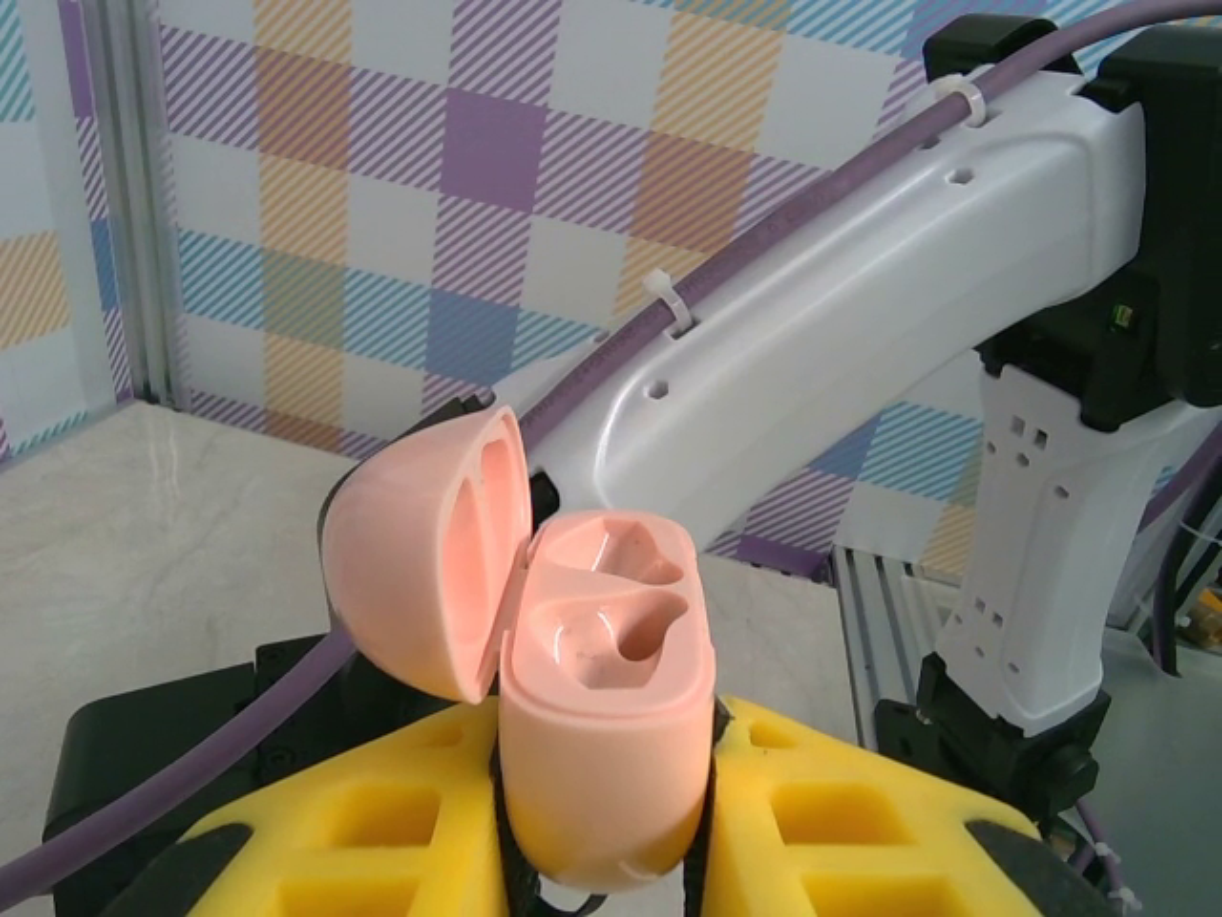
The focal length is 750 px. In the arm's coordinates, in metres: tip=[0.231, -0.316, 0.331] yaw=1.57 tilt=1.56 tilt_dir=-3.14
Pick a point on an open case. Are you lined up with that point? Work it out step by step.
Open case: at (608, 669)
Where the gripper would land if it went straight down: (606, 744)
Offset right in the picture ≈ -0.003 m
Offset up in the picture ≈ -0.008 m (measured in the arm's xy plane; from this camera angle, the point appears above the landing spot)
Picture right, in the arm's axes = (cos(yaw), sin(yaw)) = (cos(1.57), sin(1.57)) = (0.001, 1.000)
Picture up, in the arm's axes = (-sin(yaw), cos(yaw)) = (-1.000, 0.001)
Move = offset right · picture right + offset up · picture up = -0.003 · (0.001, 1.000) + (-0.008) · (-1.000, 0.001) = (0.008, -0.003) m
Goal = tip + move = (0.231, -0.316) + (0.008, -0.003) = (0.239, -0.319) m
Length of the move = √(0.008² + (-0.003)²) = 0.009 m
Lined up (within 0.02 m)? 0.009 < 0.02, so yes
